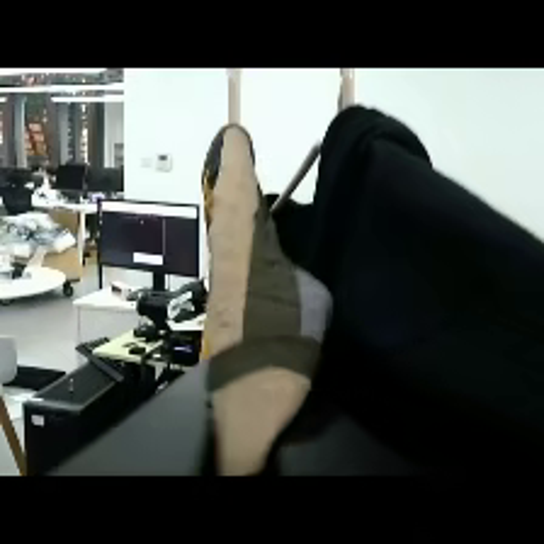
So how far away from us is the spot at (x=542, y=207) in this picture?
It's about 1.980 m away.
